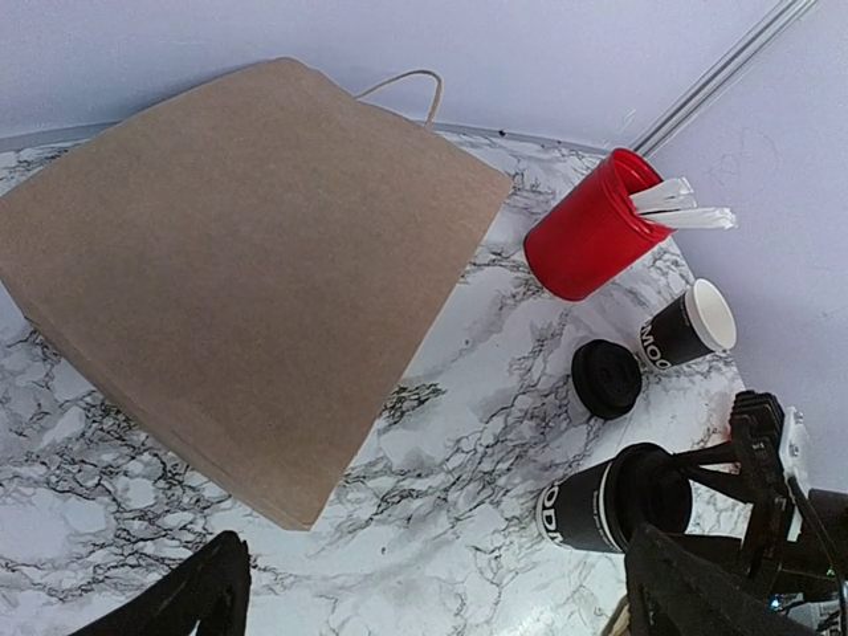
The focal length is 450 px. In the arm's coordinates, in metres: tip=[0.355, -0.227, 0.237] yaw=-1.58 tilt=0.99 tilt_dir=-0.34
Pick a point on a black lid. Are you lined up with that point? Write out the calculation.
Black lid: at (604, 370)
Where the gripper would land if lowered vertically: (293, 543)
Gap right in the picture ~ 0.294 m
Gap up in the picture ~ 0.168 m
Picture right, in the arm's axes = (cos(yaw), sin(yaw)) = (cos(-1.58), sin(-1.58)) = (-0.009, -1.000)
Picture up, in the arm's axes = (-sin(yaw), cos(yaw)) = (1.000, -0.009)
Move = gap right * picture right + gap up * picture up = 0.294 * (-0.009, -1.000) + 0.168 * (1.000, -0.009) = (0.165, -0.296) m
Goal = tip + move = (0.355, -0.227) + (0.165, -0.296) = (0.520, -0.523) m
Length of the move = sqrt(0.165**2 + (-0.296)**2) = 0.339 m
Lined up (within 0.02 m)? 0.339 >= 0.02, so no
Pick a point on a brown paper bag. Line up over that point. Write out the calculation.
Brown paper bag: at (243, 259)
Where the gripper would land if lowered vertically: (293, 543)
Gap right in the picture ~ -0.060 m
Gap up in the picture ~ 0.146 m
Picture right, in the arm's axes = (cos(yaw), sin(yaw)) = (cos(-1.58), sin(-1.58)) = (-0.009, -1.000)
Picture up, in the arm's axes = (-sin(yaw), cos(yaw)) = (1.000, -0.009)
Move = gap right * picture right + gap up * picture up = -0.060 * (-0.009, -1.000) + 0.146 * (1.000, -0.009) = (0.147, 0.059) m
Goal = tip + move = (0.355, -0.227) + (0.147, 0.059) = (0.502, -0.168) m
Length of the move = sqrt(0.147**2 + 0.059**2) = 0.158 m
Already lined up (within 0.02 m)? 0.158 >= 0.02, so no
